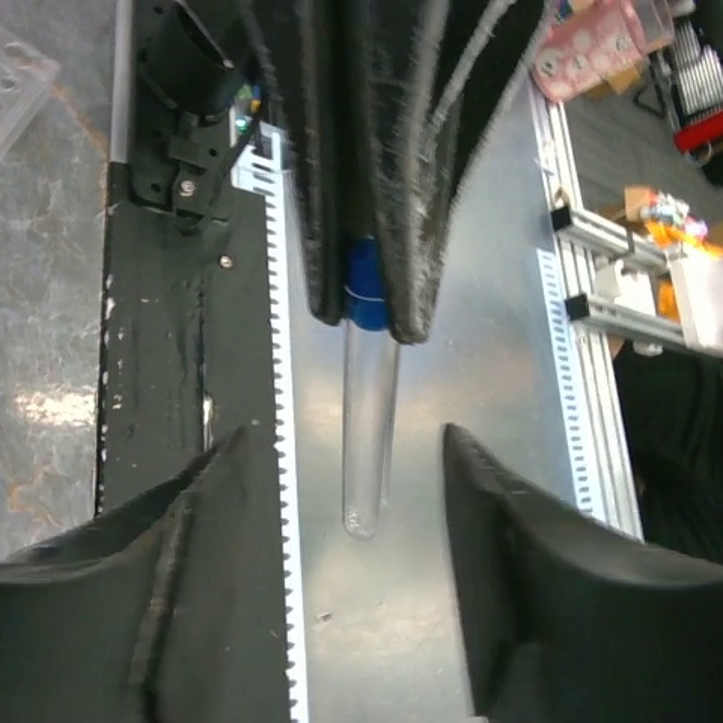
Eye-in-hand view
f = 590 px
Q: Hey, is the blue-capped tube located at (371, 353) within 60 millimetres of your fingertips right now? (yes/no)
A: yes
